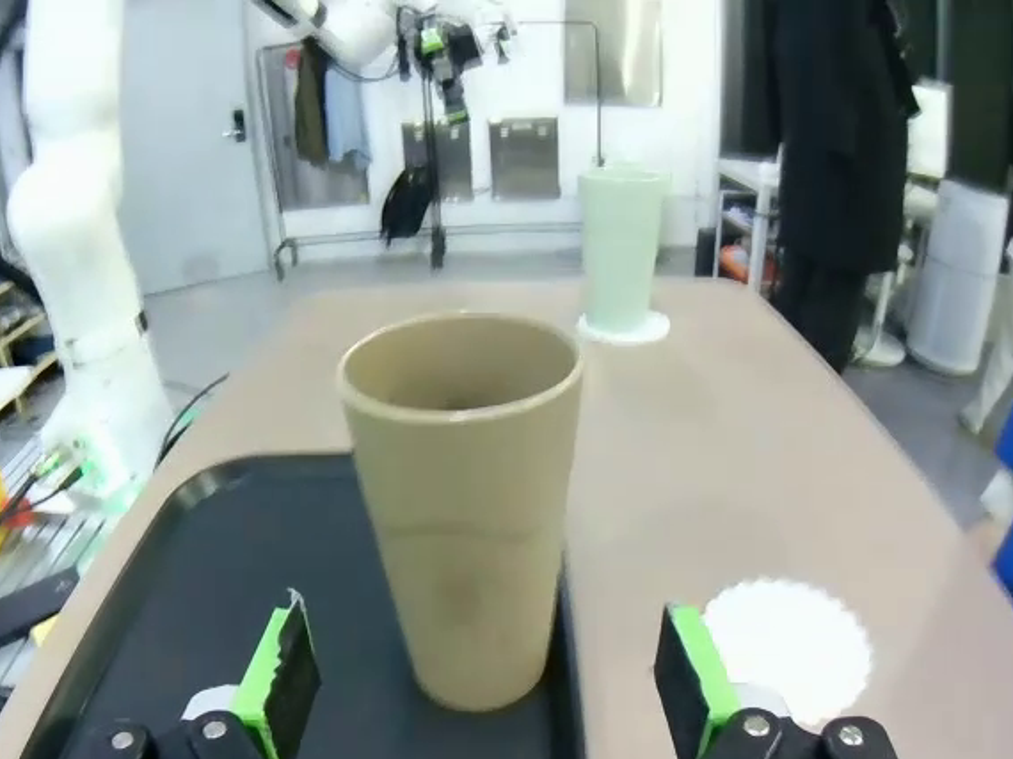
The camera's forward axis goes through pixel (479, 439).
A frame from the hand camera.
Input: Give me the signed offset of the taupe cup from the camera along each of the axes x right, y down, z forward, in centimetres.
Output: (-0.5, 2.0, 20.3)
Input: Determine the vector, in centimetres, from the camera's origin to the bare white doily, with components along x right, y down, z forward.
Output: (15.9, 10.4, 29.6)
